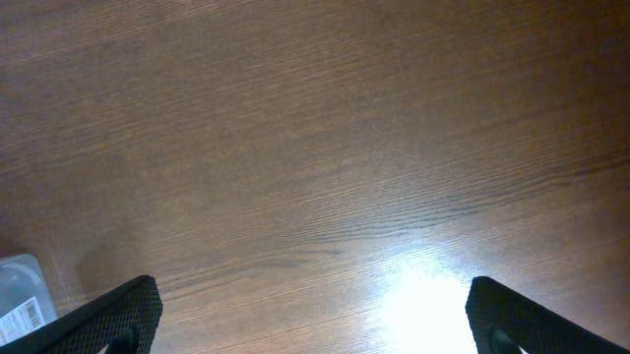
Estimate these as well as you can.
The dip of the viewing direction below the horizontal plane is 82°.
